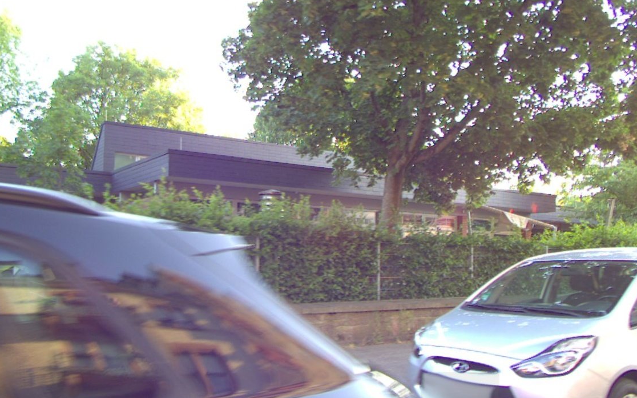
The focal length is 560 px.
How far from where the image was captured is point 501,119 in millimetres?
11765

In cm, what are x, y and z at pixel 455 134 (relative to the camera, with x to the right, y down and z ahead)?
(332, -140, 1383)

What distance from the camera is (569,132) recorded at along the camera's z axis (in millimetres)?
12544

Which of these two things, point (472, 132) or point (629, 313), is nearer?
point (629, 313)

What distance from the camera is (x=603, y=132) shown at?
12044mm

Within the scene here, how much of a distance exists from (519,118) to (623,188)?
14.7 m

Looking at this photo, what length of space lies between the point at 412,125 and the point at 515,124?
6.51 ft

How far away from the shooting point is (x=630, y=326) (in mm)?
4619

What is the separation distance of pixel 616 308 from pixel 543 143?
790 centimetres

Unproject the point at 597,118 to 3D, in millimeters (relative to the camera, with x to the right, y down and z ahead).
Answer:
(6422, -1698, 13890)

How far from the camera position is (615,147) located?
48.5 feet

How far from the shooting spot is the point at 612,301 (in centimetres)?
468

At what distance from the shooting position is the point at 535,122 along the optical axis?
12.2 meters

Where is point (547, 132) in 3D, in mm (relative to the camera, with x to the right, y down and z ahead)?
(5060, -1323, 13071)

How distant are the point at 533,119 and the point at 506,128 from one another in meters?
1.84

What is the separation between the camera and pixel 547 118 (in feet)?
43.2

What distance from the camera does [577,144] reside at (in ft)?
47.4

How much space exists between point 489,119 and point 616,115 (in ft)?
14.3

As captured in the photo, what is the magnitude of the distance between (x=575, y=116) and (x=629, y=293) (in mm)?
8590
